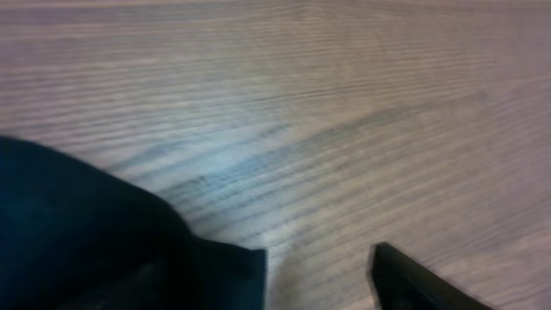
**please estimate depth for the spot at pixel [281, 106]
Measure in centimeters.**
18.8 centimeters

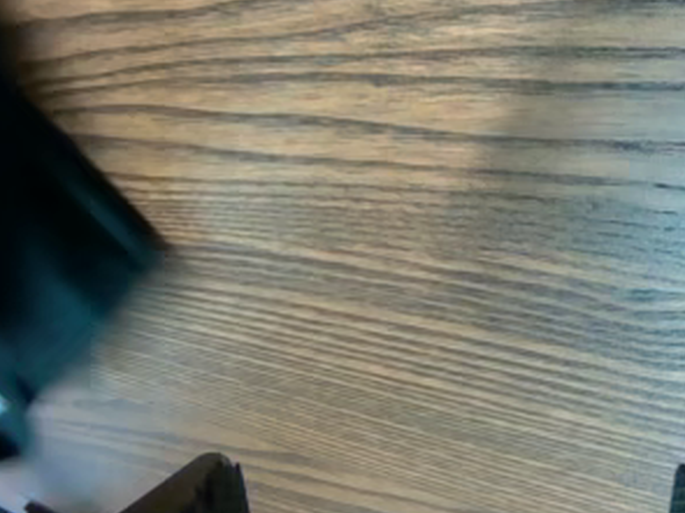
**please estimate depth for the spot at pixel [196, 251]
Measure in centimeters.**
20.5 centimeters

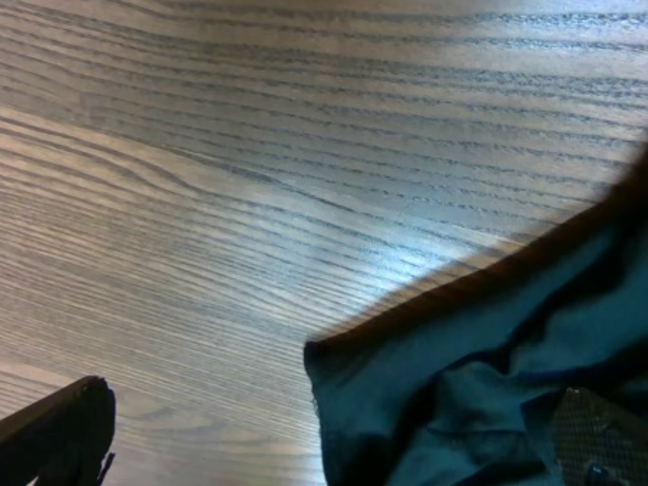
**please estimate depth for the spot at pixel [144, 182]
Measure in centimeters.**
18.4 centimeters

